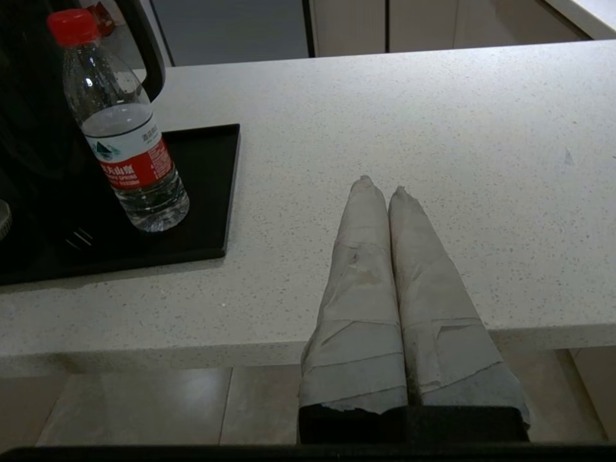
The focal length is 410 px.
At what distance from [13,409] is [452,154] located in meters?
1.283

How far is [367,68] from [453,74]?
0.485ft

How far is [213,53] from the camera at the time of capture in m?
1.892

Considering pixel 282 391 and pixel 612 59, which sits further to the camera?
pixel 282 391

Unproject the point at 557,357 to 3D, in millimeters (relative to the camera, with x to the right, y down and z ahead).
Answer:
(701, 357, 1089)

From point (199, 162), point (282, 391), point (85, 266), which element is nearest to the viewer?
point (85, 266)

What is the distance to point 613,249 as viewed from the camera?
0.374 metres

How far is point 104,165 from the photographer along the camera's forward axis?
408 millimetres

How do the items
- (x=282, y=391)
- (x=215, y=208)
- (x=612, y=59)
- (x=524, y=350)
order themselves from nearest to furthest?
(x=524, y=350)
(x=215, y=208)
(x=612, y=59)
(x=282, y=391)

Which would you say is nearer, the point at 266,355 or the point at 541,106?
the point at 266,355

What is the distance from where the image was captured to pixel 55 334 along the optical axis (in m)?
0.387

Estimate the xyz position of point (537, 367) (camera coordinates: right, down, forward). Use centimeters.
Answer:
(63.3, 37.9, 107.7)

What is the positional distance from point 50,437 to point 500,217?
1354 millimetres

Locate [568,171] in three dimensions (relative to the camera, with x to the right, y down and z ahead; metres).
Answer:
(0.311, -0.072, 0.464)

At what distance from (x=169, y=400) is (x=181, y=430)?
4.04 inches

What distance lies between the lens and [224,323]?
373 mm

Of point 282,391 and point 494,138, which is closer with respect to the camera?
point 494,138

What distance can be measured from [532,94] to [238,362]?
0.566 m

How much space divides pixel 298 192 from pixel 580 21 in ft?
2.729

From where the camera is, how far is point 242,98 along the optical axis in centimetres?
68.1

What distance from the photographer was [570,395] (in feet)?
3.314

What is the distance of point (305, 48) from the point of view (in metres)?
1.865

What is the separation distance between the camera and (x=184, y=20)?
180.0 cm
